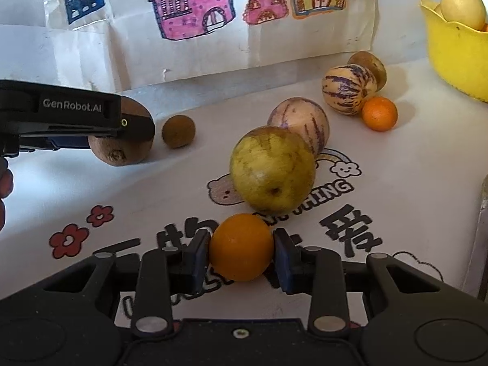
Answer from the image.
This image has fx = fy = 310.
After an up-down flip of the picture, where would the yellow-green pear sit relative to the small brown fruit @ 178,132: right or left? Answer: right
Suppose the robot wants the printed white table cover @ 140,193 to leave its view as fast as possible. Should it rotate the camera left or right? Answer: right
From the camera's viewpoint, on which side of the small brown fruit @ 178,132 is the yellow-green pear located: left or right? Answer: right
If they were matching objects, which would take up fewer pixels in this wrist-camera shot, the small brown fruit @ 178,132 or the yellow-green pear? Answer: the small brown fruit
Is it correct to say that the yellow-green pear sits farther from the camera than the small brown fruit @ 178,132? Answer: no
